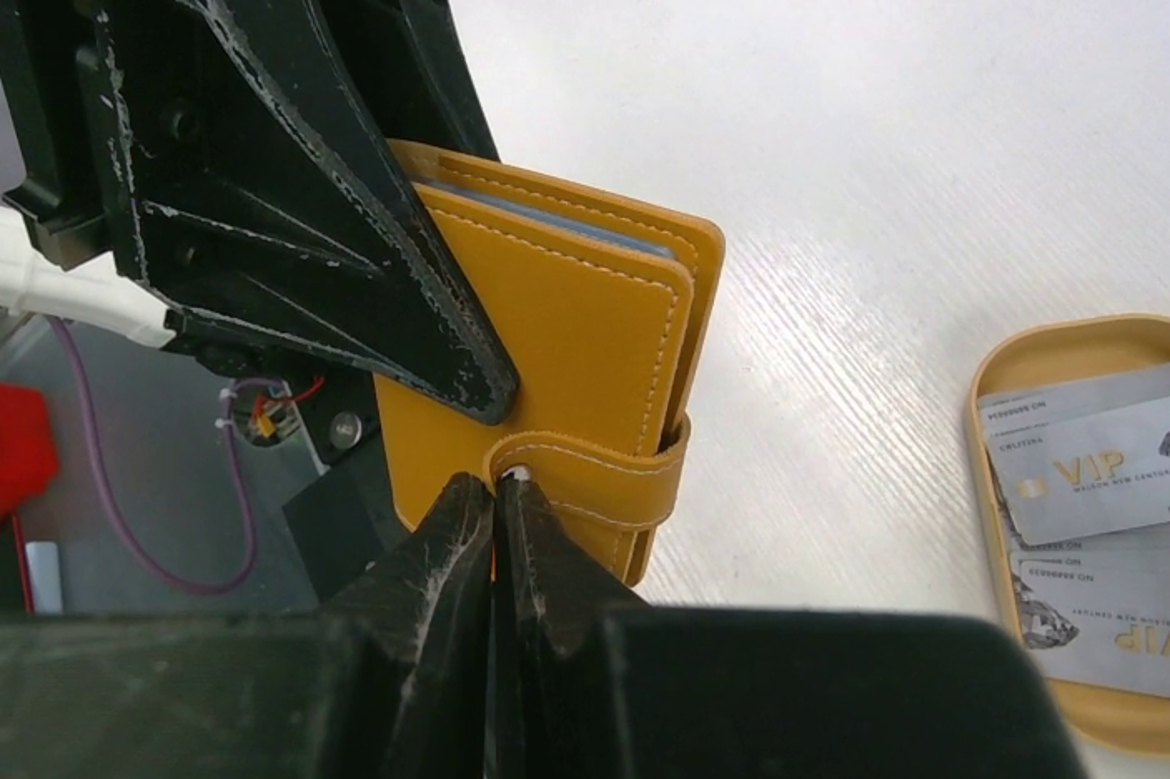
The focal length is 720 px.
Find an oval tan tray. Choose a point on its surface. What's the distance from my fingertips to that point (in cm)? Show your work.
Where the fingertips would meet: pixel (495, 484), depth ≈ 14.9 cm
Oval tan tray: pixel (979, 383), depth ≈ 35.0 cm
Ahead = object depth - fingertip depth = 35.0 - 14.9 = 20.1 cm
Right of the fingertips ≈ 23.5 cm
Down from the fingertips ≈ -2.4 cm
Total distance = √(ahead² + right² + down²) = √(20.1² + 23.5² + (-2.4)²) = 31.0 cm
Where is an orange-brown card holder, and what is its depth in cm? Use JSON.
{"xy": [589, 333], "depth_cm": 13.2}
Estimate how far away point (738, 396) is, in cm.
43.7
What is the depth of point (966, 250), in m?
0.40
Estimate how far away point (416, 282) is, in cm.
13.5
